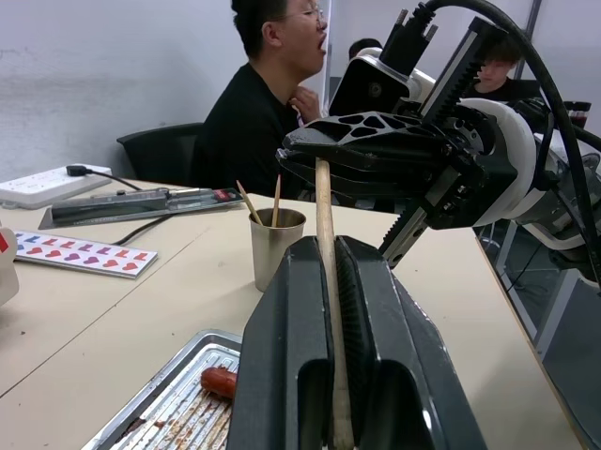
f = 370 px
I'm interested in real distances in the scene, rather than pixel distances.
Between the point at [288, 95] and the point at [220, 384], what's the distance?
About 82.8 cm.
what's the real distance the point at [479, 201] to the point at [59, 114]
About 82.6 cm.
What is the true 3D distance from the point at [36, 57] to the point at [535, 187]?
About 85.0 cm.
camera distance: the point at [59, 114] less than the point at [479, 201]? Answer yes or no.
No.
